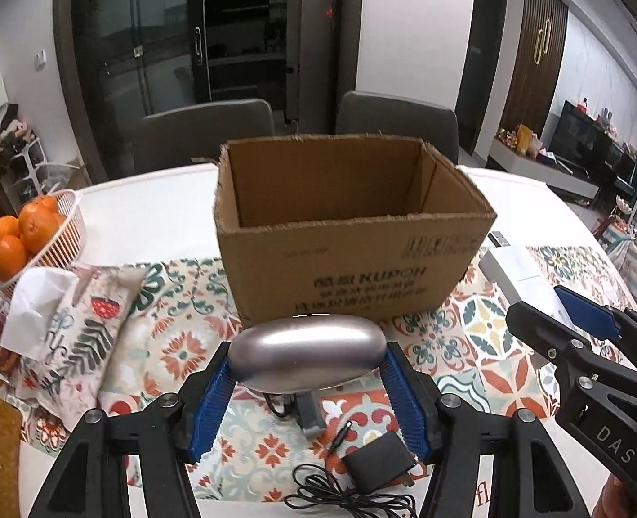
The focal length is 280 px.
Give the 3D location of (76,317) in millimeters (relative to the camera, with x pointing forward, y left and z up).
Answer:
(205, 257, -57)

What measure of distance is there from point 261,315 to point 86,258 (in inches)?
14.10

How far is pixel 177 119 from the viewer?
0.548 m

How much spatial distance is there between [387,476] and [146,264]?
15.22 inches

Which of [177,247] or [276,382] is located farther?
[177,247]

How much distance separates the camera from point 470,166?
2.370 metres

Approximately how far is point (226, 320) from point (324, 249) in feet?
0.535

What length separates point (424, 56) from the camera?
1.042 meters

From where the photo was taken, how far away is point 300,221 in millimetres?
354

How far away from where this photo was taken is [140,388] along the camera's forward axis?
223 mm

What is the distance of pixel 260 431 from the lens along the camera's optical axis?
0.210 m

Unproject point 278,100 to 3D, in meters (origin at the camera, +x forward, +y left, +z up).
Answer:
(2.824, 0.446, 1.852)

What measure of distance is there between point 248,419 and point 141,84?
160.5 centimetres

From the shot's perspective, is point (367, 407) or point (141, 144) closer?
point (367, 407)

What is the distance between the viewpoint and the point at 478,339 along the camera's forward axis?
0.286 m

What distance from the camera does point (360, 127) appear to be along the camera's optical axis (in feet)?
2.338

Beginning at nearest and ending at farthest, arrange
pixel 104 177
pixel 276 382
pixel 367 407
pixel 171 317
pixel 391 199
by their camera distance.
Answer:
pixel 276 382 → pixel 367 407 → pixel 171 317 → pixel 391 199 → pixel 104 177

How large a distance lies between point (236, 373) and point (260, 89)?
3335 mm

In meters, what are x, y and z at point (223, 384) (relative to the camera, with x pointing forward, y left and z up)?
(0.087, 0.034, -0.044)

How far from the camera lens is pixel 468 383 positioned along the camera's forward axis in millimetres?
248

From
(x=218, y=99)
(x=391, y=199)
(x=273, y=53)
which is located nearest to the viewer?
(x=391, y=199)

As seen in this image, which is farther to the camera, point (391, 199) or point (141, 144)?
point (141, 144)

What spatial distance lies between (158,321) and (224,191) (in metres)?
0.182
